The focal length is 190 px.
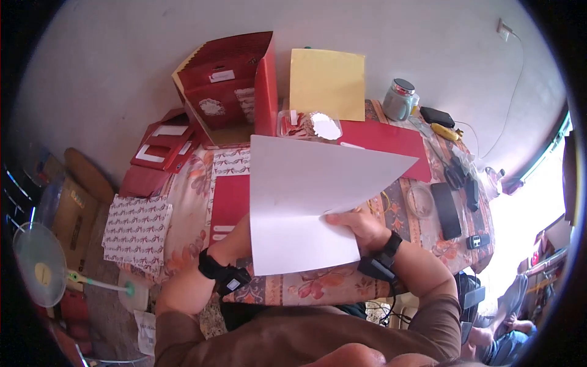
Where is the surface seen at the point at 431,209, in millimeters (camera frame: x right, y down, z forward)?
(345, 75, 364)

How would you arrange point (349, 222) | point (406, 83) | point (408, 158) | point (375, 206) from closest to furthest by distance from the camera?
point (408, 158) < point (349, 222) < point (375, 206) < point (406, 83)

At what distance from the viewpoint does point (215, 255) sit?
11.02 inches

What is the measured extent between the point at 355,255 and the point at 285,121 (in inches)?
14.58

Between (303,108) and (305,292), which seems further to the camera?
(303,108)

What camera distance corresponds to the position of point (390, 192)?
1.308 ft

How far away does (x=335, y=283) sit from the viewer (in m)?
0.312

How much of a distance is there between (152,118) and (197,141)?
1.041ft

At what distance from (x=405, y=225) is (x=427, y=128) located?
378 millimetres

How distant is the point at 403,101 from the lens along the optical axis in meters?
0.460

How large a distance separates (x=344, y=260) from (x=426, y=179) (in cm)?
32.6

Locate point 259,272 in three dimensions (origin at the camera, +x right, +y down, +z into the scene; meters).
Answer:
(-0.045, 0.134, 0.243)

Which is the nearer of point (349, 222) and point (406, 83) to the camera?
point (349, 222)

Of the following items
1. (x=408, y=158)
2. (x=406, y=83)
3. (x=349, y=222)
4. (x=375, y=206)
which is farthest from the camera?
(x=406, y=83)

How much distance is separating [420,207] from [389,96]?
13.54 inches

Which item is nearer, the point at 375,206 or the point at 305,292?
the point at 305,292

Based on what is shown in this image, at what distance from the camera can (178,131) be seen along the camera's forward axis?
0.496 metres

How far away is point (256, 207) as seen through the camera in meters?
0.258

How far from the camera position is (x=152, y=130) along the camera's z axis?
0.521 meters

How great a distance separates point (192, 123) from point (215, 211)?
1.023 ft

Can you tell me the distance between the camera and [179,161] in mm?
447

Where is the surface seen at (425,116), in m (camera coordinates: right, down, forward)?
(0.498, -0.230, 0.541)

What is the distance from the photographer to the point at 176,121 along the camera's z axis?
1.731ft
